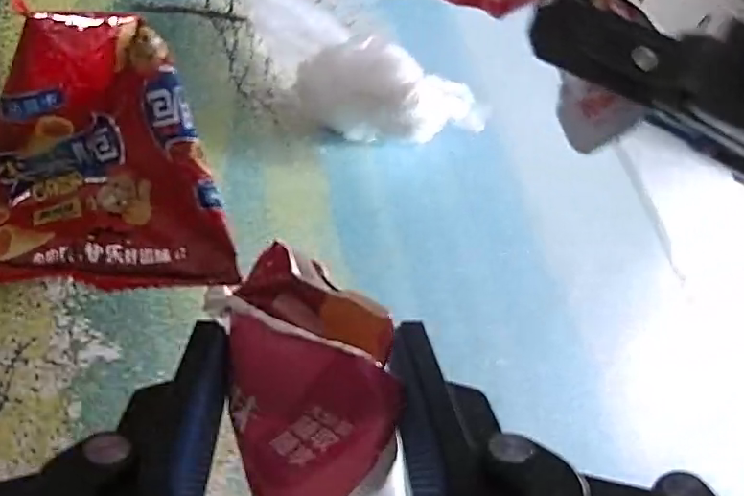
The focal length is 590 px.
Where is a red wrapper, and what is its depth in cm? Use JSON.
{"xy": [91, 183], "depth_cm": 13.9}
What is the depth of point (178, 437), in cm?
8.0
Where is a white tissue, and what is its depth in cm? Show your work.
Position in the image: (363, 88)
Opposite edges: (332, 130), (379, 36)
Size in pixels = √((379 - 332)² + (130 - 36)²) = 105 px
Real size ≈ 3.7 cm
Distance = focal length × real size / size in pixels = 590 × 3.7 / 105 = 20.8 cm
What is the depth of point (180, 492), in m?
0.072
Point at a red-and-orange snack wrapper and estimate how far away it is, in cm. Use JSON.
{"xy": [315, 405], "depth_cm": 10.2}
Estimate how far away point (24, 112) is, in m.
0.123
